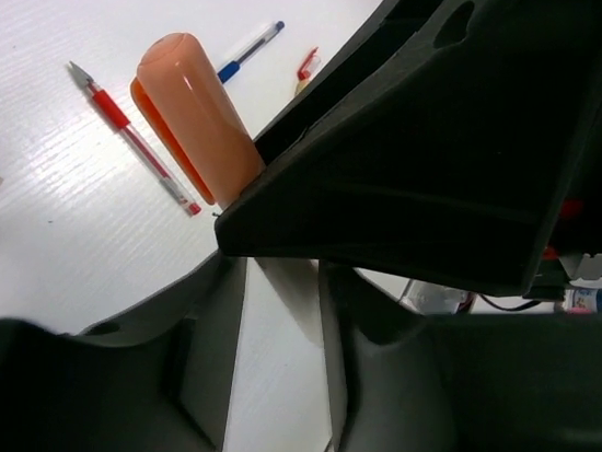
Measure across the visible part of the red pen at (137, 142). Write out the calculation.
Real size: about 13.9 cm
Edge pixels: (70, 61), (196, 214)
Apparent size = sqrt((196 - 70)^2 + (214 - 61)^2) = 198 px
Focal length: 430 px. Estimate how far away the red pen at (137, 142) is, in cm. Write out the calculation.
Distance = focal length * real size / apparent size = 430 * 13.9 / 198 = 30.2 cm
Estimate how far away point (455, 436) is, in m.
0.029
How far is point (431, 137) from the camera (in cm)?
9.1
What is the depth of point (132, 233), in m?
0.307
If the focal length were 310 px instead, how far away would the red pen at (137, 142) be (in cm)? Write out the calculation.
Distance = focal length * real size / apparent size = 310 * 13.9 / 198 = 21.8 cm
